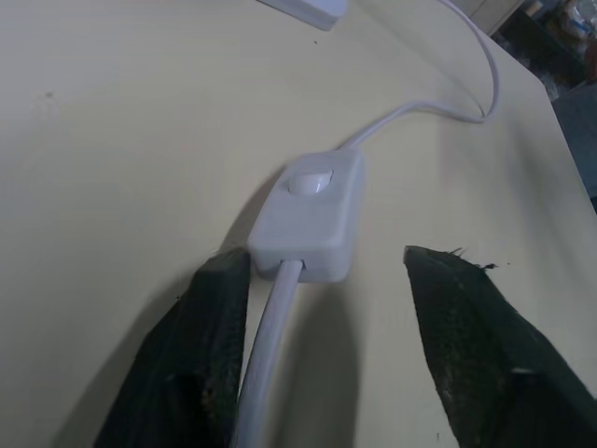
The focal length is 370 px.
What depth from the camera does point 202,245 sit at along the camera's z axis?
103 millimetres

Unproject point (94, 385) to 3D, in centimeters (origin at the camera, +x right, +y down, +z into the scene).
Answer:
(-4.3, 3.4, 7.7)

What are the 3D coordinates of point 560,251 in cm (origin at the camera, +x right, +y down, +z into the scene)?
(17.6, 1.7, 24.4)

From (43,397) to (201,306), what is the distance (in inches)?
1.43

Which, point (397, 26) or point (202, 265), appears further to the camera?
point (397, 26)

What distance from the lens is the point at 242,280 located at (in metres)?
0.09

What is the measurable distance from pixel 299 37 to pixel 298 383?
17.8cm

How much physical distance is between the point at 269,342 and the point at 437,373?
3.8 centimetres

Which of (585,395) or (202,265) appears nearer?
(585,395)

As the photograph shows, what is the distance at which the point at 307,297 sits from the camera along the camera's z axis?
0.368 feet

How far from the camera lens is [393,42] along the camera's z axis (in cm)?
27.1

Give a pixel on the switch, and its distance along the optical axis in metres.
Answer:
[312, 216], 0.100 metres

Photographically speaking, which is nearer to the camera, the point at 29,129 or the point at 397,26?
the point at 29,129

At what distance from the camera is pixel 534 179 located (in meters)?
0.29

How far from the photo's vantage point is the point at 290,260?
97mm

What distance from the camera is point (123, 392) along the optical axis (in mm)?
61

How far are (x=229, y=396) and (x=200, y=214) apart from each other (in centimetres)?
5.4

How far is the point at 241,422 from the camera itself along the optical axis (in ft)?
0.22
